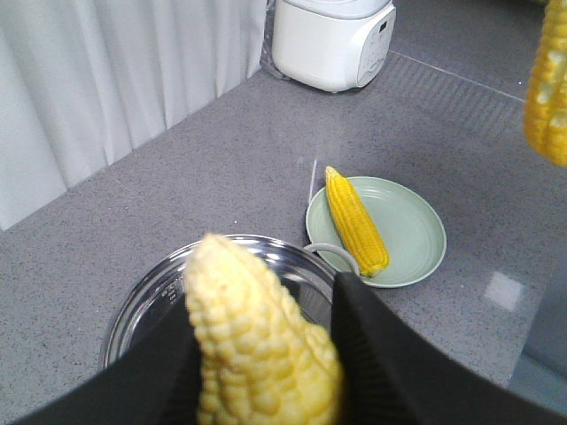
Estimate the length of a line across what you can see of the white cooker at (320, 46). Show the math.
Actual size: about 24.0 cm
Opposite edges: (270, 46), (389, 46)
Size in the image = 389 - 270 = 119 px
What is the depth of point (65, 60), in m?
0.570
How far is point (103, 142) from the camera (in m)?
0.686
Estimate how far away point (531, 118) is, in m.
0.230
